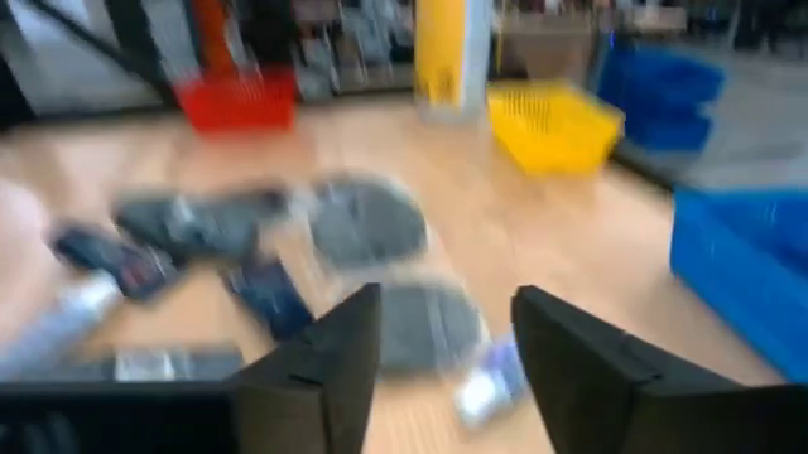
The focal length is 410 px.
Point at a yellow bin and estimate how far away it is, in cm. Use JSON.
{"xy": [525, 106], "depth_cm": 54.1}
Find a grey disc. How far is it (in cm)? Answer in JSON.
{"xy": [431, 317], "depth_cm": 27.7}
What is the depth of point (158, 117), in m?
0.602
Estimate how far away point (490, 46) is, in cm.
60.3
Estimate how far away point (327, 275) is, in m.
0.315
